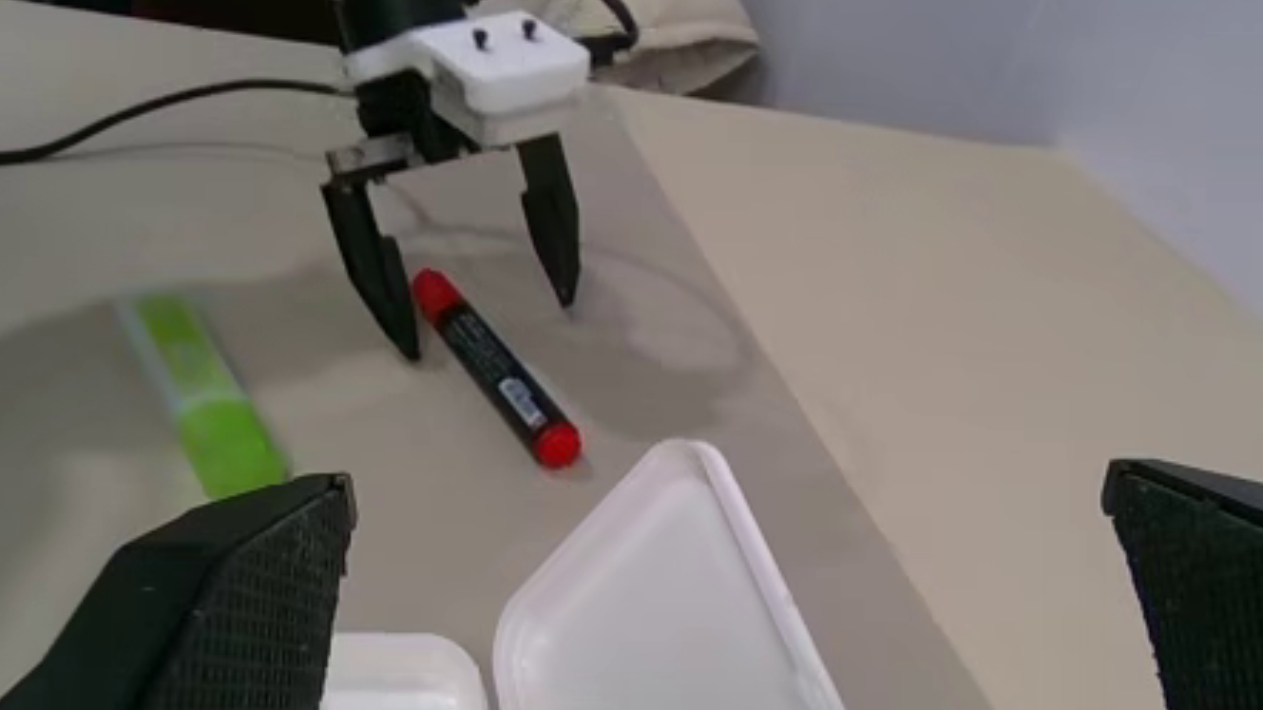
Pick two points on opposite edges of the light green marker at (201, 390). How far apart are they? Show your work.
Physical size ≈ 2.4 cm
Edge pixels: (169, 407), (233, 375)
Size in pixels = √((233 − 169)² + (407 − 375)²) = 72 px
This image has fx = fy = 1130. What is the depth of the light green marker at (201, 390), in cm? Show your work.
Distance from the camera = focal length × physical size ÷ size in pixels = 1130 × 2.4 ÷ 72 = 37.7 cm
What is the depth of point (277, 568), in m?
0.084
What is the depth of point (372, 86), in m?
0.405
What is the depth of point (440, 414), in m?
0.426
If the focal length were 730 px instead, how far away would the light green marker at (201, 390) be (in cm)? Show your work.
Distance from the camera = focal length × physical size ÷ size in pixels = 730 × 2.4 ÷ 72 = 24.3 cm
